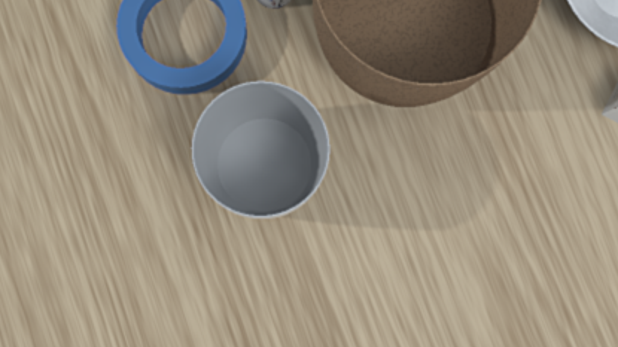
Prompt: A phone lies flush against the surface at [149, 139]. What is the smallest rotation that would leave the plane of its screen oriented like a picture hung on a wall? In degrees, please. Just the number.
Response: 90

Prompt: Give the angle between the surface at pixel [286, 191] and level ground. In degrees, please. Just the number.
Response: 0

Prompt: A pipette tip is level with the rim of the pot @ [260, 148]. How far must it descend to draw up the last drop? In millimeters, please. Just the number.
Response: 82

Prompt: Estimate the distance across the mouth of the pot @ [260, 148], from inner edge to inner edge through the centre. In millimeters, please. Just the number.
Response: 99

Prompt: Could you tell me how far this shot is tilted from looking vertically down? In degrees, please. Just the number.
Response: 8

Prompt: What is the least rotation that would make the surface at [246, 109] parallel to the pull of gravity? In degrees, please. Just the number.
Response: 10

